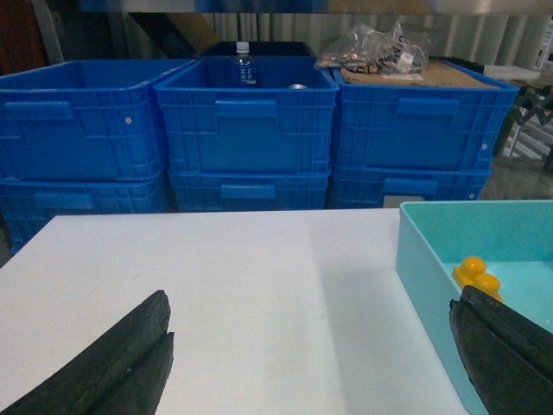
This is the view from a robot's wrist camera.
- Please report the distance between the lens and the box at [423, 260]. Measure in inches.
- Around 15.2 inches
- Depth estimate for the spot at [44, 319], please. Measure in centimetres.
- Around 41.8 centimetres
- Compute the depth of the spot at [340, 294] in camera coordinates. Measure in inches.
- Around 17.8 inches
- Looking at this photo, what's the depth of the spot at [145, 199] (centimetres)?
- Around 62.5 centimetres
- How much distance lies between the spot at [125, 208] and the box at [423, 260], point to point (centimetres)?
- Around 51.0 centimetres
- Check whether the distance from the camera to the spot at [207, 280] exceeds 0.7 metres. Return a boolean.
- False
